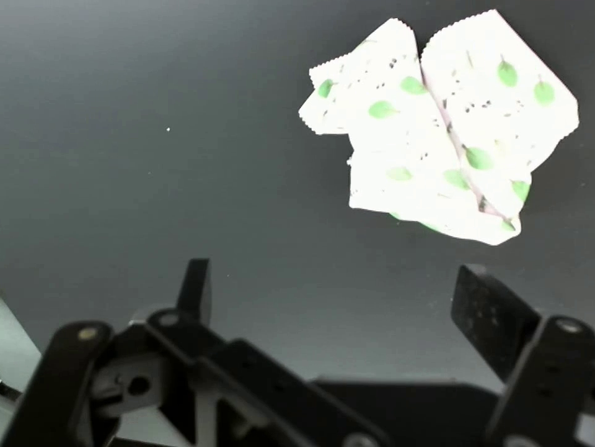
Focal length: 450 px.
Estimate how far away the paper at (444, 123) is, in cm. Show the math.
Physical span ~ 15.6 cm
Edge pixels: (382, 25), (515, 235)
Span in the image = sqrt((515 - 382)**2 + (235 - 25)**2) = 249 px
Depth = focal length * physical span / span in the image = 450 * 15.6 / 249 = 28.2 cm
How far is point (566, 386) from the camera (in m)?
0.087
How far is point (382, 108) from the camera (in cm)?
28.6
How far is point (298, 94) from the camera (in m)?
0.343
